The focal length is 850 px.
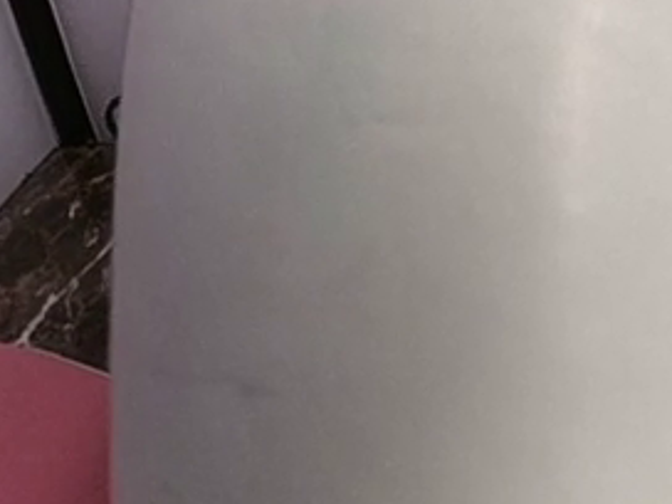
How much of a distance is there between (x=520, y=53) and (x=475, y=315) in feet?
0.043

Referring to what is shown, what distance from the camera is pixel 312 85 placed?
1.72 inches

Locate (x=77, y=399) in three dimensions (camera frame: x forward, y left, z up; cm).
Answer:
(52.1, 16.6, -9.2)

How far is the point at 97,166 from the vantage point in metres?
0.799

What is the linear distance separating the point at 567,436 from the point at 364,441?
1.0 centimetres

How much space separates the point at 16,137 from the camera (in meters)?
0.853

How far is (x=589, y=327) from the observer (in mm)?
40

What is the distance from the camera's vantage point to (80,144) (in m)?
0.920

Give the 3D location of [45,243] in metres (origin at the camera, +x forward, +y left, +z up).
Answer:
(0.700, 0.249, 0.009)

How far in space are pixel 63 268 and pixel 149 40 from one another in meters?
0.643

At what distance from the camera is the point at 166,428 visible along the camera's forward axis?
0.050m

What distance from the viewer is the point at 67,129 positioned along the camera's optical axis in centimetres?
91.7

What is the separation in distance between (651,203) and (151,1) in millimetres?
35

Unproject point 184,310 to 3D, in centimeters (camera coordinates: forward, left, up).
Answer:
(4.9, 0.9, -0.3)

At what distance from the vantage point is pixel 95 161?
0.807 m

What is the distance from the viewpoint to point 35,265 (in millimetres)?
677

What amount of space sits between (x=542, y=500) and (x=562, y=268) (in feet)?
0.038
